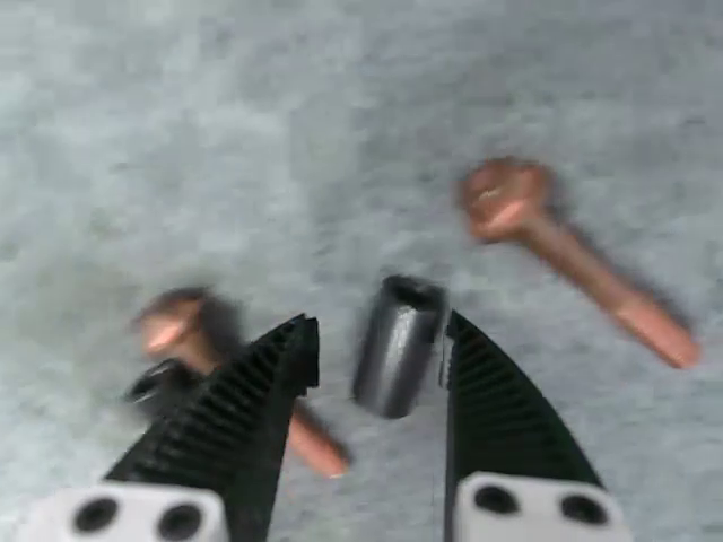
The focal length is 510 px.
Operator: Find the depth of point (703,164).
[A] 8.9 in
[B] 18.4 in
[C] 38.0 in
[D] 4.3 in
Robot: D
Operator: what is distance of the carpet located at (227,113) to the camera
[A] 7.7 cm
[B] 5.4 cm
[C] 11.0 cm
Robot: C
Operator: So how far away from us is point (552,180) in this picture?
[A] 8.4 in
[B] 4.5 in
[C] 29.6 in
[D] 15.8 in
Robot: B
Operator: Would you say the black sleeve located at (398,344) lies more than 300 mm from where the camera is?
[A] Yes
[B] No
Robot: B
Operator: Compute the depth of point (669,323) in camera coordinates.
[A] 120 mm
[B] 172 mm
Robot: A
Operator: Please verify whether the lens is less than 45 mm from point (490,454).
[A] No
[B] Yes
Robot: A
